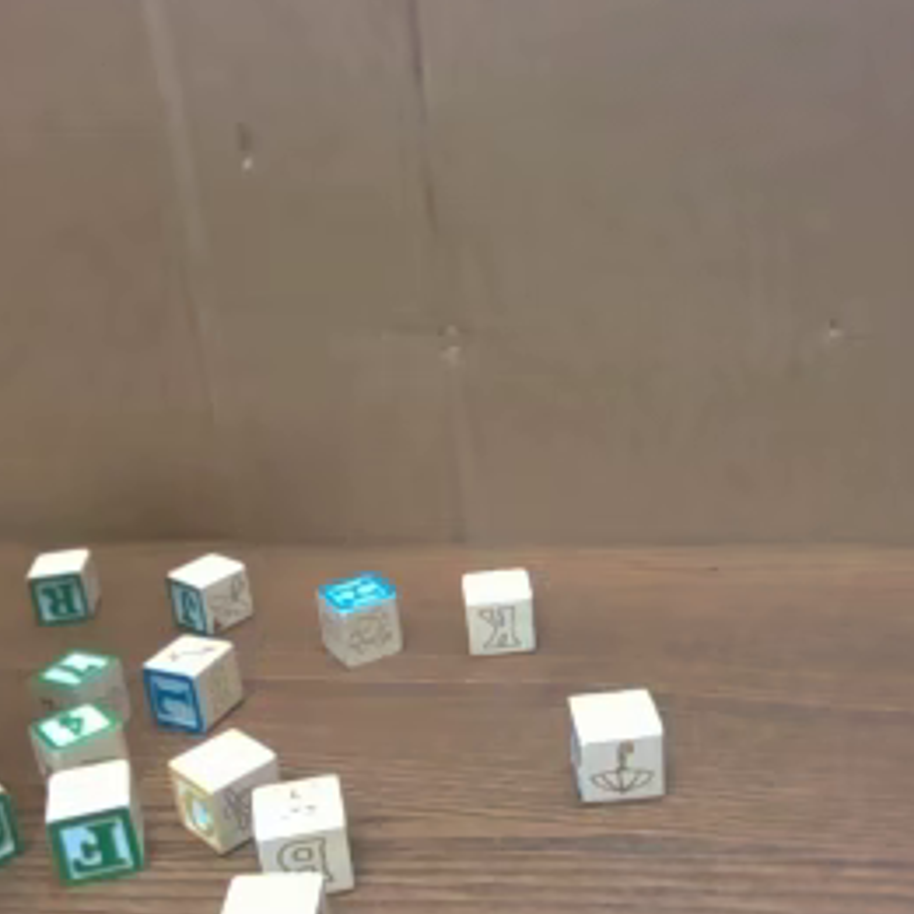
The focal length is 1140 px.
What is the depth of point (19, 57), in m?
0.61
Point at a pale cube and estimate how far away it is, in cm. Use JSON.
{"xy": [611, 719], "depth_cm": 41.0}
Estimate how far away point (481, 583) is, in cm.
52.3
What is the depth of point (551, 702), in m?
0.48
